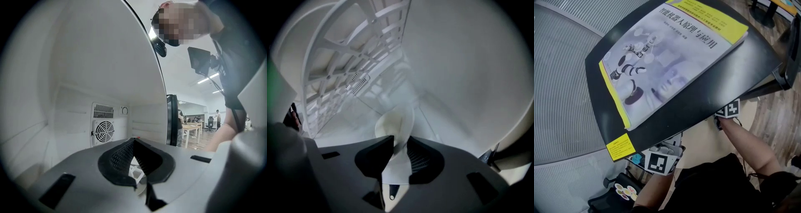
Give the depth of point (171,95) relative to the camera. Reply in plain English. 11.3 in, roughly.
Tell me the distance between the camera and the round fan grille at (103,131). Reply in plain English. Roughly 8.3 in from the viewpoint.
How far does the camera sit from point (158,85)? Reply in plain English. About 6.0 in.
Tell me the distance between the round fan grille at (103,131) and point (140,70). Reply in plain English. Somewhere around 8.8 in.
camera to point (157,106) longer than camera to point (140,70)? Yes.
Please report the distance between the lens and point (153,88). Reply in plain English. About 6.7 in from the camera.
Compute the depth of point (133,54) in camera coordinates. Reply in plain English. The camera is 2.7 in from point (133,54).
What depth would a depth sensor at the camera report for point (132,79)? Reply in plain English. I'd estimate 5.2 in.
